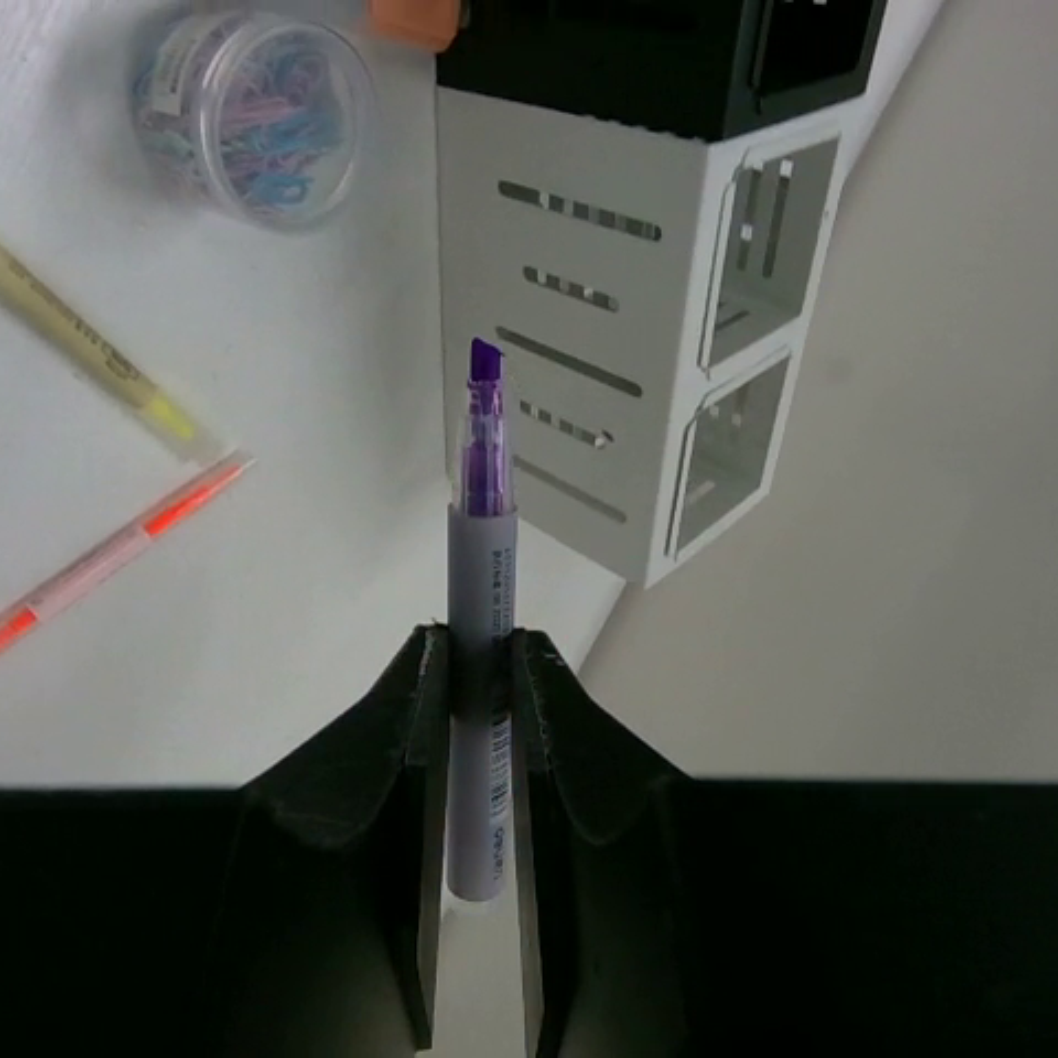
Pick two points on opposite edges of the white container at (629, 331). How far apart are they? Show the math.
Actual span ≈ 15.8 cm
Edges: (444, 333), (801, 342)
Span in the image = sqrt((801 - 444)^2 + (342 - 333)^2) = 357 px
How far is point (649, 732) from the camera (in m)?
0.653
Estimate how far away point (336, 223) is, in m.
0.335
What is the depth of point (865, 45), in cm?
31.2
